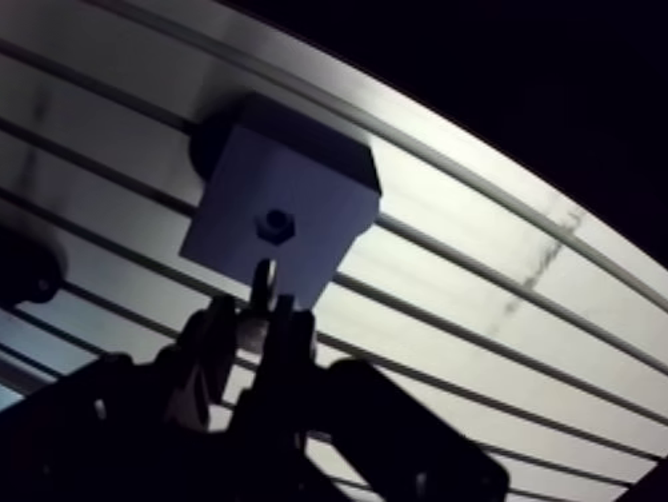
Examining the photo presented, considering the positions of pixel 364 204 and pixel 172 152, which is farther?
pixel 172 152

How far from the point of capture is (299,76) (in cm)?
27.3

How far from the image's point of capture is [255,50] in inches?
10.38

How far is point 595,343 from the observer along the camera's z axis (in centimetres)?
37.0

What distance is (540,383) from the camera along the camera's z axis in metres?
0.390

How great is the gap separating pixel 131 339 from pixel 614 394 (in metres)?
0.415

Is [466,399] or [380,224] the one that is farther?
[466,399]

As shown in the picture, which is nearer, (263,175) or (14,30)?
(263,175)

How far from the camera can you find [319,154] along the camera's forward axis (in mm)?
237

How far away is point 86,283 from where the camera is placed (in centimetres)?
33.8

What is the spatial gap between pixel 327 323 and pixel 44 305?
0.721 feet

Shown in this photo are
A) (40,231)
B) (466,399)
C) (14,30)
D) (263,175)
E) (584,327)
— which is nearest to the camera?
(263,175)

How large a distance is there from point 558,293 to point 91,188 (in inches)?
12.96

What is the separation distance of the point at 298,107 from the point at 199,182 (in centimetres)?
7.6

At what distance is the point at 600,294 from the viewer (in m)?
0.345

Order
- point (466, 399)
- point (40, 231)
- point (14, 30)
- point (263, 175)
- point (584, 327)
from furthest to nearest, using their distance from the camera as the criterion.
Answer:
point (466, 399) → point (584, 327) → point (40, 231) → point (14, 30) → point (263, 175)

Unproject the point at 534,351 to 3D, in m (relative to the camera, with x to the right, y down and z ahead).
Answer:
(0.156, 0.078, 0.372)

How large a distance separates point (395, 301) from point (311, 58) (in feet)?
0.569

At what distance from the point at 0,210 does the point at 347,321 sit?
0.867 ft

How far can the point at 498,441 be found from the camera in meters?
0.425

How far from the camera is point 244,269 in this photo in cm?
25.0

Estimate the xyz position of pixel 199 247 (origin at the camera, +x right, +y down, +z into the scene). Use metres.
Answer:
(-0.066, -0.002, 0.244)

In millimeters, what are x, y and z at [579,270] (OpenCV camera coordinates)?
(175, 13, 335)
